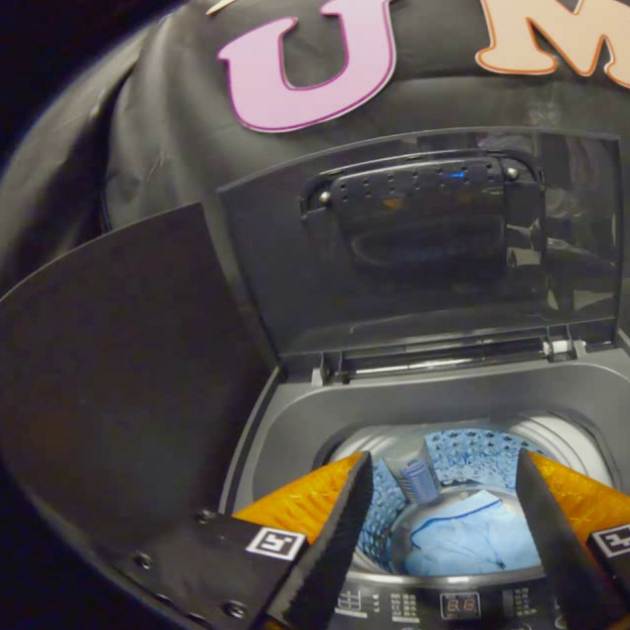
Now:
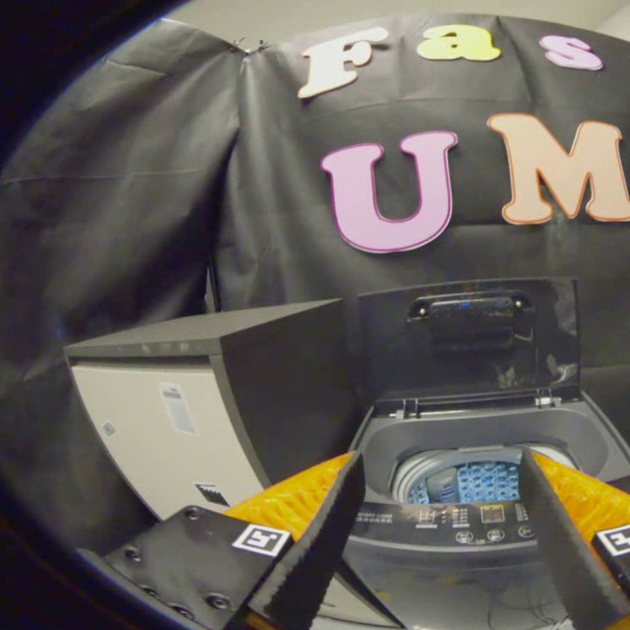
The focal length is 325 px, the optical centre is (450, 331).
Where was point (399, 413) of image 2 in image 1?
[318, 375]
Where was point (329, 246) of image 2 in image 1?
[227, 141]
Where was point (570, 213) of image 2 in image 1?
[583, 69]
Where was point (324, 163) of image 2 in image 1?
[221, 53]
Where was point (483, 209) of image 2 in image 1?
[445, 58]
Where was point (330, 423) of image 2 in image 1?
[198, 426]
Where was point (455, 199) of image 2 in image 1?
[400, 49]
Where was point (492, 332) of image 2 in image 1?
[463, 229]
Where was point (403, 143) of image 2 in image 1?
[325, 6]
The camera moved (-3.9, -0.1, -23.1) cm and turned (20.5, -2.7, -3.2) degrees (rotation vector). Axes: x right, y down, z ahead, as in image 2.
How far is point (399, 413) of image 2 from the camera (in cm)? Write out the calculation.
Match in image 1: (318, 375)
Lens distortion: too large to triangulate
Depth ~ 50.8 cm
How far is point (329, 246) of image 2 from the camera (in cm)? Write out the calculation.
Match in image 1: (227, 141)
Lens distortion: too large to triangulate
Depth ~ 66.9 cm
